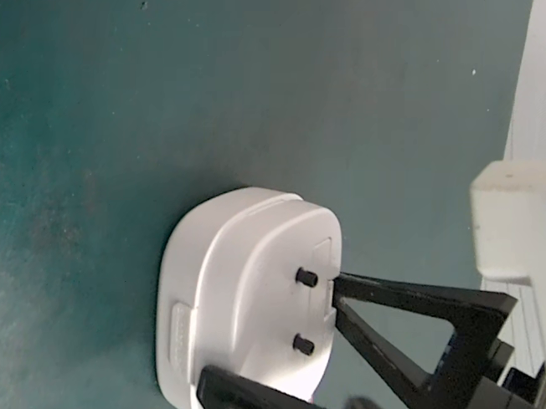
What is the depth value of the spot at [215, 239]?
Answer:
around 0.232 meters
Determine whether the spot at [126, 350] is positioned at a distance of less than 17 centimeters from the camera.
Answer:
no
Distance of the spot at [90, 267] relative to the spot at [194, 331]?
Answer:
around 0.054 meters
